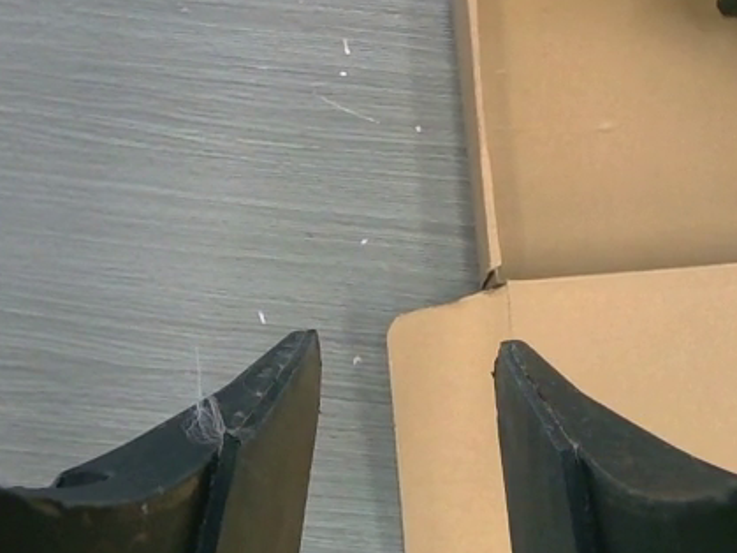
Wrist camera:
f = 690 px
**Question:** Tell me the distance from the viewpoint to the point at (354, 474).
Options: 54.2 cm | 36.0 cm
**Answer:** 36.0 cm

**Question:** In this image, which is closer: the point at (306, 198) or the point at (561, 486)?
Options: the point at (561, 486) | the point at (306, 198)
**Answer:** the point at (561, 486)

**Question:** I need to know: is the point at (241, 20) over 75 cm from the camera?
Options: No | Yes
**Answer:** No

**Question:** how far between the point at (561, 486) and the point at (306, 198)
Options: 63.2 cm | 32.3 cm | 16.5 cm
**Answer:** 32.3 cm

